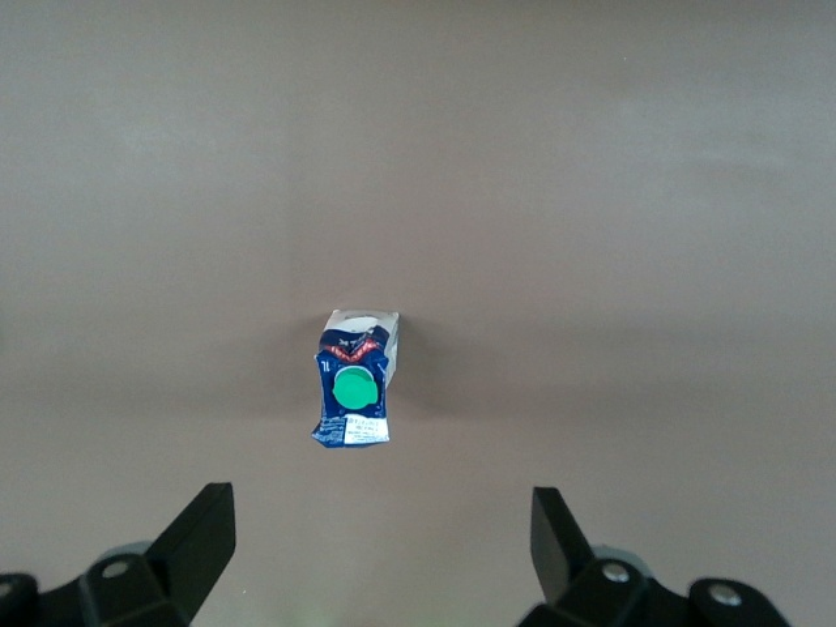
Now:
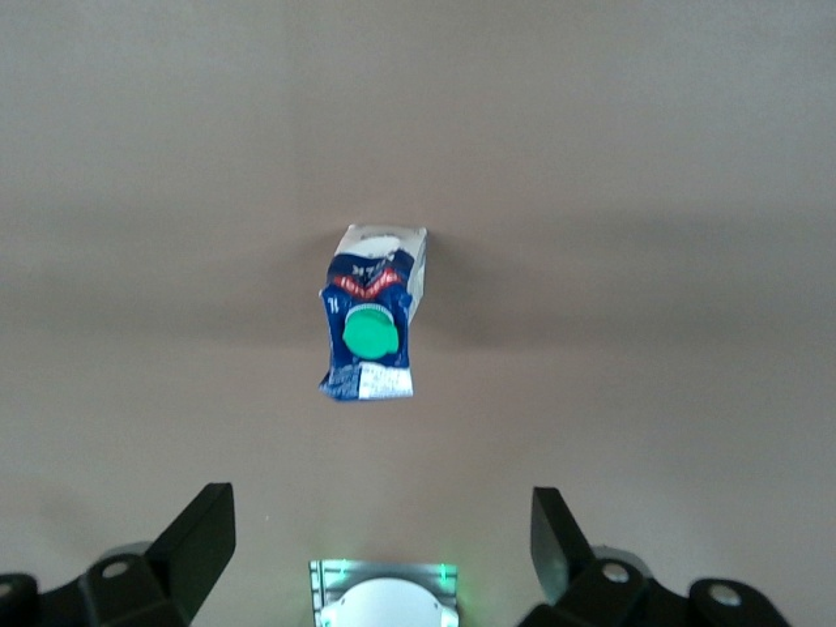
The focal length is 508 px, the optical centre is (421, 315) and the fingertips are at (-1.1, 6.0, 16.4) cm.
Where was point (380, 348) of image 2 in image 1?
[363, 400]
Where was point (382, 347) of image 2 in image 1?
[364, 399]
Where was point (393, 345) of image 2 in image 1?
[374, 397]
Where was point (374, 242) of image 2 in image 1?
[356, 321]
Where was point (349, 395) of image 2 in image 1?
[336, 441]
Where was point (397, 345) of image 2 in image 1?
[377, 398]
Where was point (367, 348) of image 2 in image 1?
[352, 400]
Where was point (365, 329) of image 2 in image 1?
[350, 385]
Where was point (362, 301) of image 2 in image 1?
[348, 363]
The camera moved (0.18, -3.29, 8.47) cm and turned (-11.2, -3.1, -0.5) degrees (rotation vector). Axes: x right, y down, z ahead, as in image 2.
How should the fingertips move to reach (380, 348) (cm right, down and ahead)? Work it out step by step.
Match in image 1: (363, 400)
Lens distortion: small
Without the rotation = (363, 400) rotated by (11.2, 3.1, 0.5) degrees = (391, 299)
Disparity in y = 299 − 348 = -49 px
Pixels from centre = 299 − 315 = -16 px
Depth = (focal length × move down − pixels from centre × move ahead) ÷ disparity = (508 × (-3.29) − (-16) × 8.47) ÷ (-49) = (-1671.32 − (-135.52)) ÷ (-49) = -1535.8 ÷ (-49) = 31.3 cm
Right of the camera = (x − centre x) × depth ÷ focal length = (380 − 421) × 31.3 ÷ 508 = -2.5 cm
Down from the camera = (y − centre y) × depth ÷ focal length = (348 − 315) × 31.3 ÷ 508 = 2.0 cm
Offset = (right, down, depth) − fingertips = (-2.5, 2.0, 31.3) − (-1.1, 6.0, 16.4) = (-1.4, -4.0, 14.9) cm
Between the fingers? no
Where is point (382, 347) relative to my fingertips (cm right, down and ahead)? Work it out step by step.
Match in image 1: (364, 399)
Lens distortion: small
Without the rotation = (364, 399) rotated by (11.2, 3.1, 0.5) degrees = (392, 298)
Disparity in y = 298 − 347 = -49 px
Pixels from centre = 298 − 315 = -17 px
Depth = (focal length × move down − pixels from centre × move ahead) ÷ disparity = (508 × (-3.29) − (-17) × 8.47) ÷ (-49) = (-1671.32 − (-143.99)) ÷ (-49) = -1527.33 ÷ (-49) = 31.2 cm
Right of the camera = (x − centre x) × depth ÷ focal length = (382 − 421) × 31.2 ÷ 508 = -2.4 cm
Down from the camera = (y − centre y) × depth ÷ focal length = (347 − 315) × 31.2 ÷ 508 = 2.0 cm
Offset = (right, down, depth) − fingertips = (-2.4, 2.0, 31.2) − (-1.1, 6.0, 16.4) = (-1.3, -4.0, 14.8) cm
Between the fingers? no
